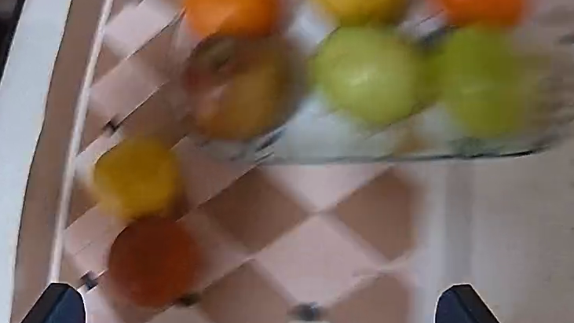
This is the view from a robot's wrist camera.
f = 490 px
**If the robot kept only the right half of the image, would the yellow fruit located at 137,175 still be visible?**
no

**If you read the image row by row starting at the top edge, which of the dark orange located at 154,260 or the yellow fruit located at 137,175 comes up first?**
the yellow fruit

